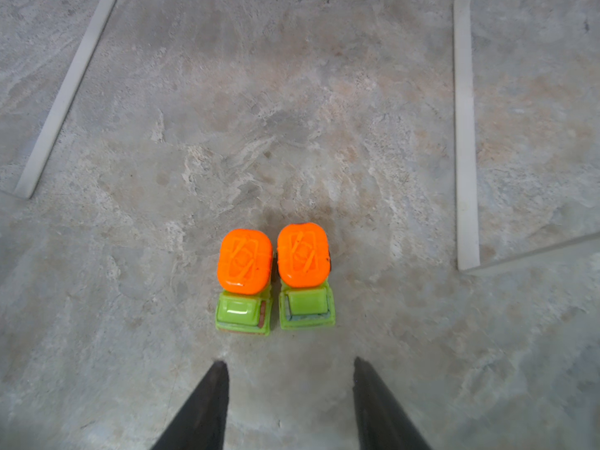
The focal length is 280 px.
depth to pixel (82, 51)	20.7 centimetres.
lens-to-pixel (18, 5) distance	22.2 centimetres.
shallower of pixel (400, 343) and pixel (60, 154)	Pixel (400, 343).
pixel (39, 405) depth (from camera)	14.8 centimetres.
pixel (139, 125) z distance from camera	19.3 centimetres.
